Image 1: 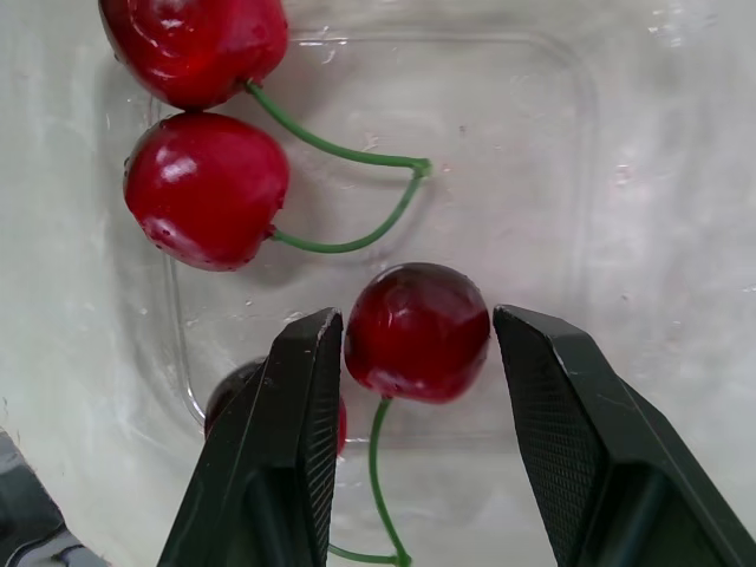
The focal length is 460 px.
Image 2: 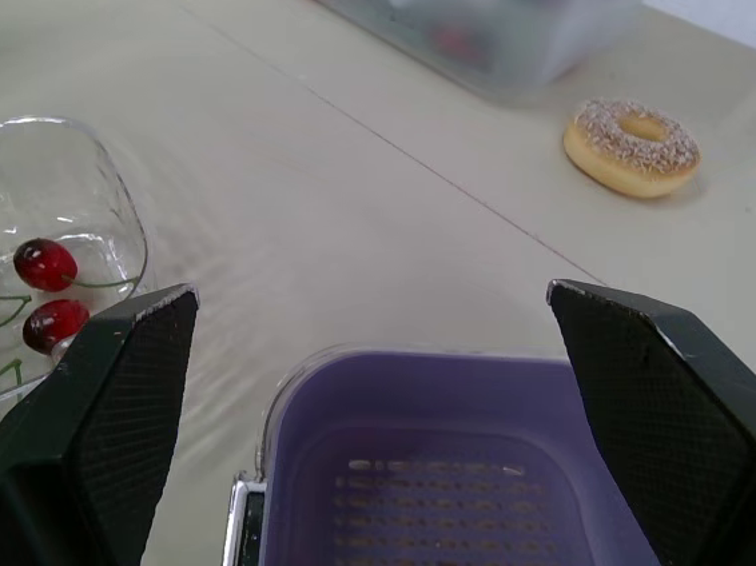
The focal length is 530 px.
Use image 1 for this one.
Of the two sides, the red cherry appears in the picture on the left.
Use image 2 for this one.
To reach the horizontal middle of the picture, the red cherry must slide right.
